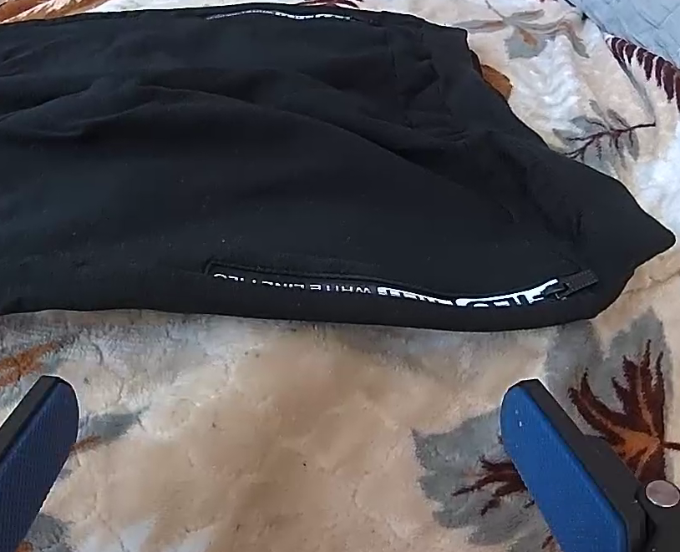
<question>Find the pants. Give the pixel, then the depth in inches. Return JSON.</question>
<answer>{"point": [163, 175], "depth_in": 9}</answer>
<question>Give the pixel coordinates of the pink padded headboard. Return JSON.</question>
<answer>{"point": null}</answer>
<question>Locate a bed with one point. Return JSON.</question>
<answer>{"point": [296, 492]}</answer>
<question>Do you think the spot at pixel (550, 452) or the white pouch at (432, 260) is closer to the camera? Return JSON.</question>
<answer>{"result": null}</answer>
<question>The spot at pixel (563, 457) closer than 2.1 inches to the lens? Return JSON.</question>
<answer>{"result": false}</answer>
